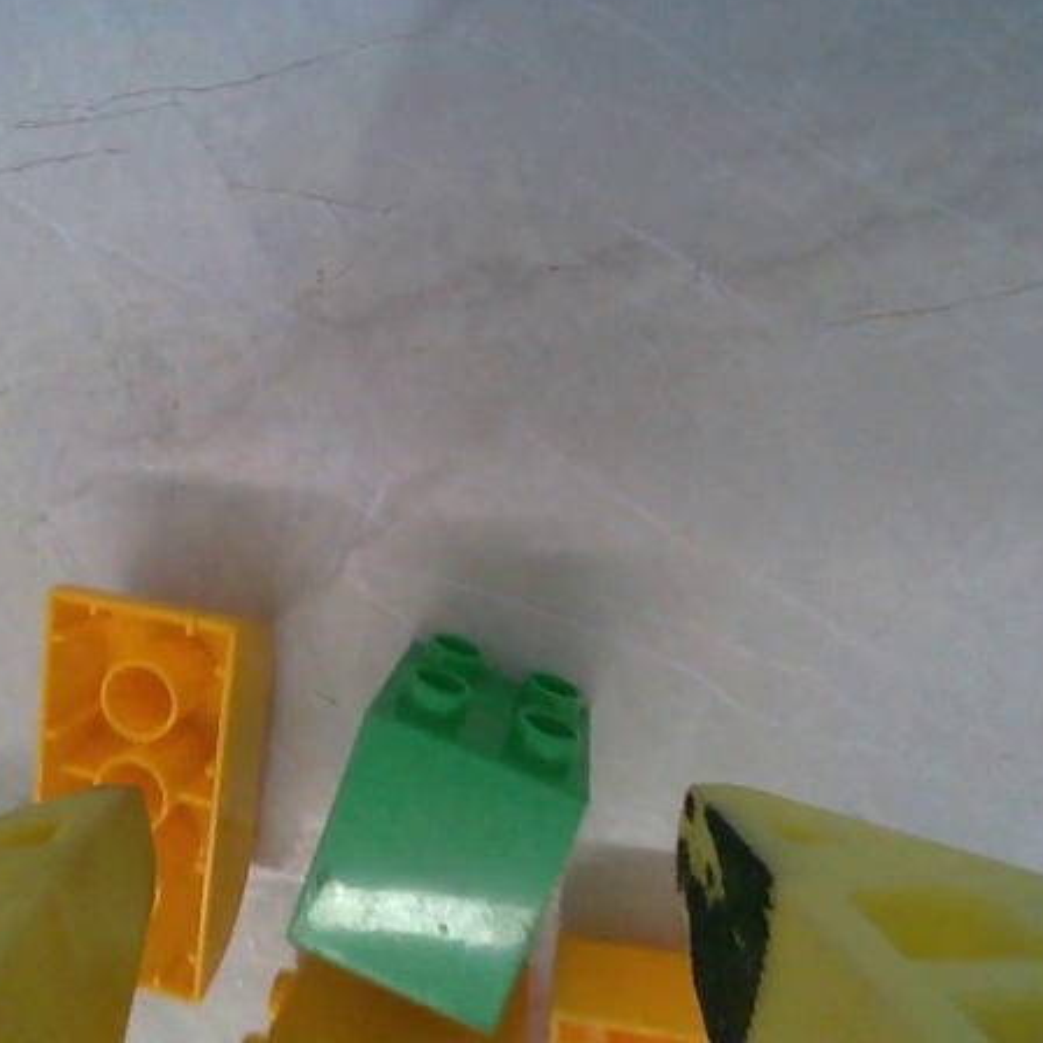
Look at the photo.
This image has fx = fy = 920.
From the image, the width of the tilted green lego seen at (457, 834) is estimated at 3.2 cm.
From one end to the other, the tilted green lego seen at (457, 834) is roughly 4.9 cm.
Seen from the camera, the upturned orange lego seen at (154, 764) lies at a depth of 14.1 cm.
